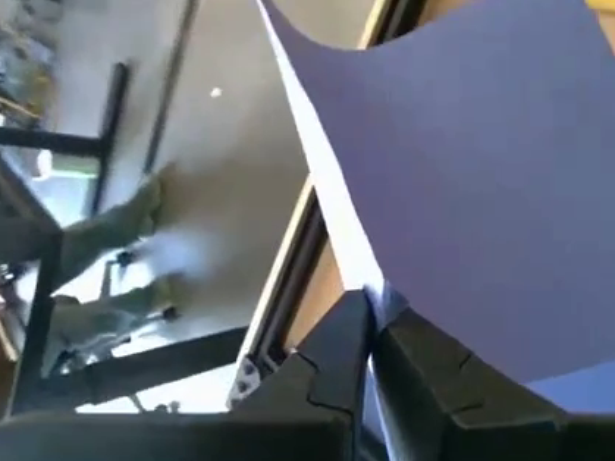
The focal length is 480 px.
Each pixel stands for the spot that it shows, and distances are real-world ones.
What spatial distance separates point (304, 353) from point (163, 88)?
201.9 centimetres

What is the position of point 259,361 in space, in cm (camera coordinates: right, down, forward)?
(-4.3, 11.6, 42.2)

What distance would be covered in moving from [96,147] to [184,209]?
702mm

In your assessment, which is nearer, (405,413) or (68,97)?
(405,413)

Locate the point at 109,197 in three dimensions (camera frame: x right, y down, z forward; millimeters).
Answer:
(-920, -154, 2232)

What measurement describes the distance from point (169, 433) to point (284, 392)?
29 mm

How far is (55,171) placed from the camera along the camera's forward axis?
215.4 centimetres

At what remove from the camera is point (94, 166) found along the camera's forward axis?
7.466ft

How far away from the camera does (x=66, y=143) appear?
2120mm

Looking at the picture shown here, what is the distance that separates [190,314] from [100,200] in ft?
2.728

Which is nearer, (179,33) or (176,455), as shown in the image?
(176,455)

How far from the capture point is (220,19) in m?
1.670

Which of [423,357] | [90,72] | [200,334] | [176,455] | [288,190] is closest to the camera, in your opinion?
[176,455]

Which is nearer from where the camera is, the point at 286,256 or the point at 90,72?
the point at 286,256

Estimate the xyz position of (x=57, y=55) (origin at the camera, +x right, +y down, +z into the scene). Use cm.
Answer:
(-132.2, -93.1, 254.0)

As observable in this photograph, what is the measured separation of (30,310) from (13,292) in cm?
5.1

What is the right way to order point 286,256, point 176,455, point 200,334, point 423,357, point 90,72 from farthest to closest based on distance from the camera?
point 90,72 → point 200,334 → point 286,256 → point 423,357 → point 176,455

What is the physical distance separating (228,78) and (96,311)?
940mm

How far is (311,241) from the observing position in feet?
1.280

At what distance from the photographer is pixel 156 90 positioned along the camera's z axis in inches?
76.82

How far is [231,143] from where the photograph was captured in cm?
165.4

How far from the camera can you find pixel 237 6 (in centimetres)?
161.7

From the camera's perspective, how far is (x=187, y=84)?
1.810 metres
